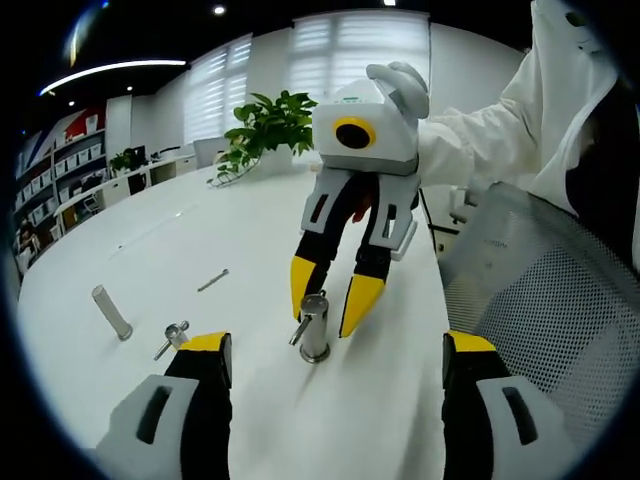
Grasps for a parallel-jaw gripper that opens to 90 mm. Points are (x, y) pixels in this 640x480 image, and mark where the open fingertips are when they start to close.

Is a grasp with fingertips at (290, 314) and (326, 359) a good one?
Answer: Yes

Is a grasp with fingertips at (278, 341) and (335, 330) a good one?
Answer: Yes

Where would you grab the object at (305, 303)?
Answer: [[273, 335], [348, 325]]

